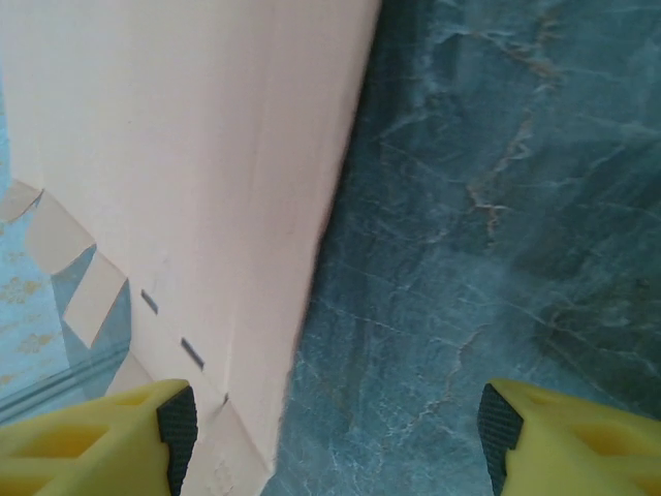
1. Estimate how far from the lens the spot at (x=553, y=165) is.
~3.3 inches.
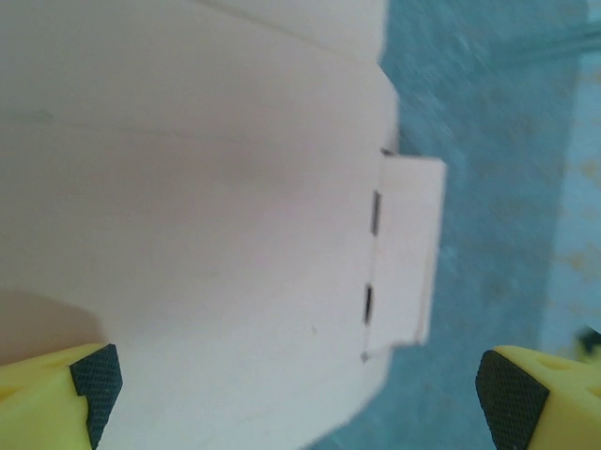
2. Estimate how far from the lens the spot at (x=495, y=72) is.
~12.1 inches.
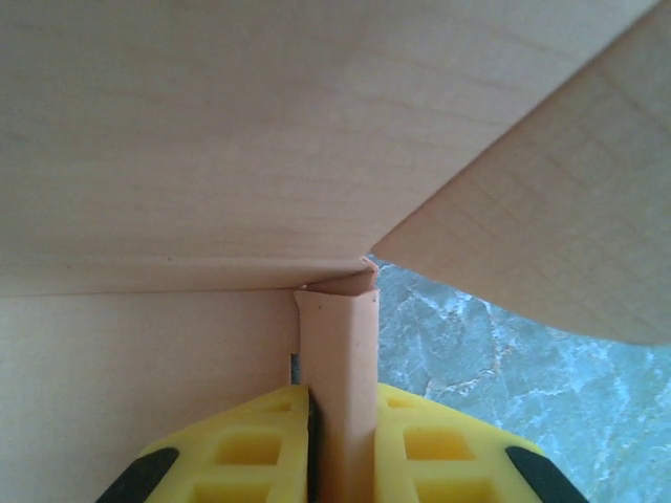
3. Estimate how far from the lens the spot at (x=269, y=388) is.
~3.9 inches.
